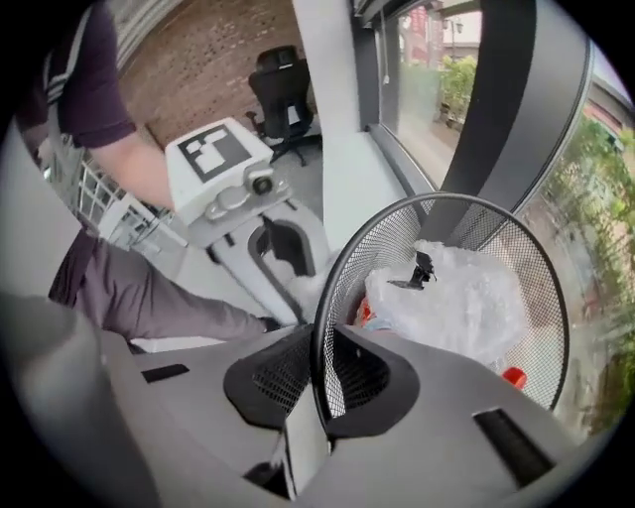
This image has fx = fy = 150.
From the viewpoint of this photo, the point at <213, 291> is 90.5 cm away.
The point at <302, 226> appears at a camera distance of 13.6 cm.
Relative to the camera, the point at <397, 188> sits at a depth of 45.2 cm.
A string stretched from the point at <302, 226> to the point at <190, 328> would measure 40.1 cm.
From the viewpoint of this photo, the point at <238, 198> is 11.1 cm away.
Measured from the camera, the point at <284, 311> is 10.6 cm away.
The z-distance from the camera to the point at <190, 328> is 27.9 cm.
